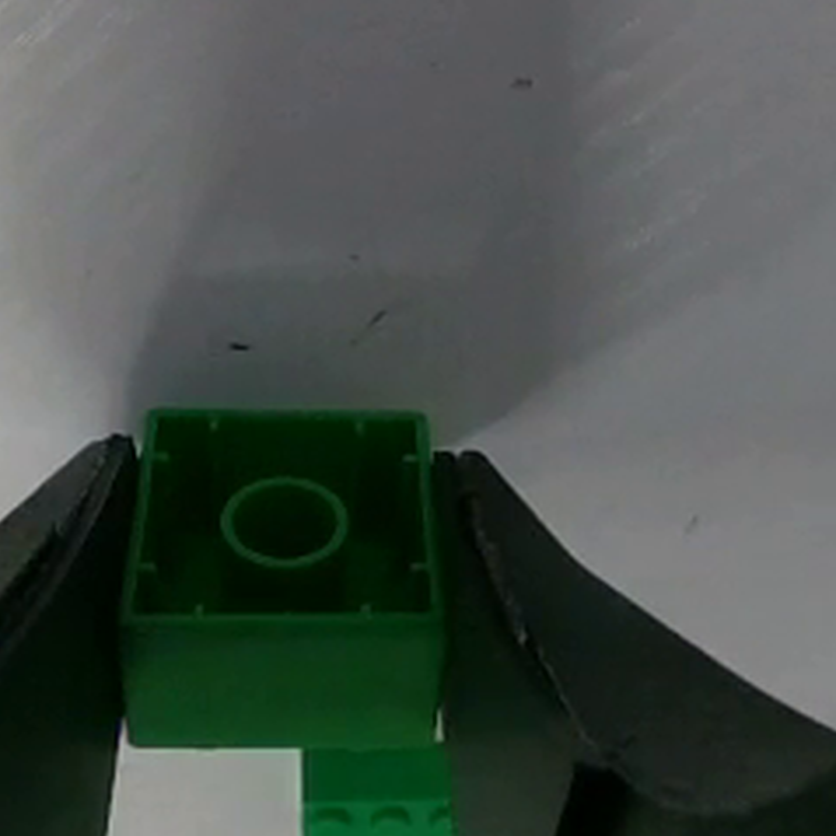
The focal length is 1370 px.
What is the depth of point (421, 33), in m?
0.13
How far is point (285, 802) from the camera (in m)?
0.20
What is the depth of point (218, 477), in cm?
14.4
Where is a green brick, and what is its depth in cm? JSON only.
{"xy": [281, 603], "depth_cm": 13.1}
